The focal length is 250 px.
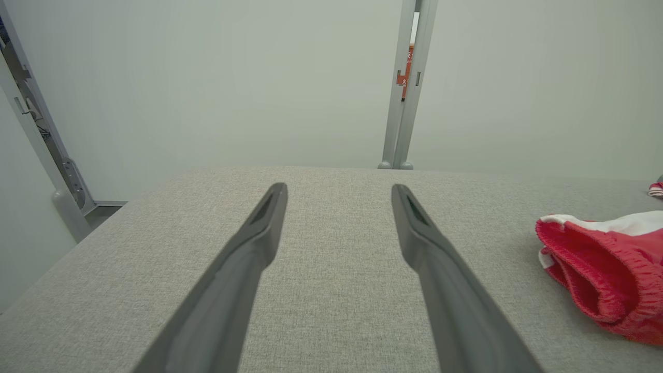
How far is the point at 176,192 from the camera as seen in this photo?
0.379 meters

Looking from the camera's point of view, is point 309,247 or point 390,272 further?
point 309,247

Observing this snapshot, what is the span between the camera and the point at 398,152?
767 millimetres

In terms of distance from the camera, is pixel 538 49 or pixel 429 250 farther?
pixel 538 49

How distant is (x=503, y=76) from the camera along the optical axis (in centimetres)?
65.4

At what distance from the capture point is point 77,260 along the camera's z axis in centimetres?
27.0

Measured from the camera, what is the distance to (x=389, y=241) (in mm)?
281

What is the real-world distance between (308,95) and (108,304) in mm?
594

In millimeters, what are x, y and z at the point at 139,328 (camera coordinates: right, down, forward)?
(-156, 124, 198)

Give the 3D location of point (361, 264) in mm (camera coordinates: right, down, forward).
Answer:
(31, 88, 252)

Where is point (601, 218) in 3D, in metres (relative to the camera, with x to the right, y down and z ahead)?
(0.372, 0.058, 0.329)

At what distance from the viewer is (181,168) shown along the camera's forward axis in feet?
2.589

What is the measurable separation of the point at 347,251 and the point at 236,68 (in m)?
0.588

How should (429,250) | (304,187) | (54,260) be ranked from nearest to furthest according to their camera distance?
(429,250) < (304,187) < (54,260)

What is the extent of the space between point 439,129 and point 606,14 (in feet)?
1.580

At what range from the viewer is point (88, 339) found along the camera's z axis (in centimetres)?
18.9

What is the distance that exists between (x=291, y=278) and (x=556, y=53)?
83.6 centimetres

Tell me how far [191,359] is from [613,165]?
1194 mm

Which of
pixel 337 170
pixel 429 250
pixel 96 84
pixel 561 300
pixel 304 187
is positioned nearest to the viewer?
pixel 429 250

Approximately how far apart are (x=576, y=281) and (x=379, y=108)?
0.575 m

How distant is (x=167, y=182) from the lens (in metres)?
0.421

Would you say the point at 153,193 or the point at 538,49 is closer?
the point at 153,193

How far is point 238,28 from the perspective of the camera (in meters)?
0.609
